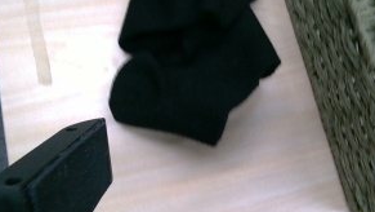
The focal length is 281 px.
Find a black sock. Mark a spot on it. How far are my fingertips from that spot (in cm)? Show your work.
Where the fingertips would meet: pixel (249, 134), depth ~ 11.2 cm
Black sock: pixel (192, 71), depth ~ 21.4 cm
Ahead = object depth - fingertip depth = 21.4 - 11.2 = 10.2 cm
Right of the fingertips ~ -3.4 cm
Down from the fingertips ~ -4.6 cm
Distance = sqrt(ahead**2 + right**2 + down**2) = sqrt(10.2**2 + (-3.4)**2 + (-4.6)**2) = 11.7 cm
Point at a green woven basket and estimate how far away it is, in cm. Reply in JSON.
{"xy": [343, 96], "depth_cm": 19.3}
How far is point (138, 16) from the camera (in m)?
0.218
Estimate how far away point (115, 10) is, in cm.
22.4
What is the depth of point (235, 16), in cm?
22.6
